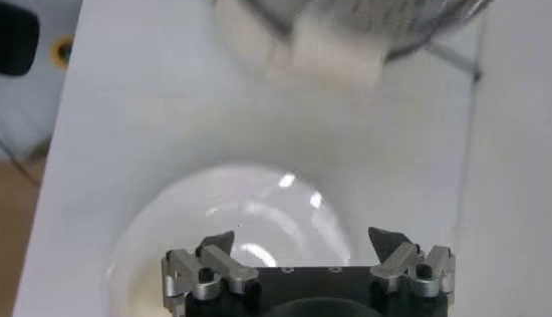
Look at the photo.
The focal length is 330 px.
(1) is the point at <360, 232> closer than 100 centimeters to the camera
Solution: Yes
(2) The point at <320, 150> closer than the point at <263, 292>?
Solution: No
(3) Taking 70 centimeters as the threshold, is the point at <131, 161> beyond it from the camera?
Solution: No
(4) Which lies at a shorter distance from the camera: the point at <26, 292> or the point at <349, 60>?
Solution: The point at <349, 60>
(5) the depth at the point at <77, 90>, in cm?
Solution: 40.2 centimeters
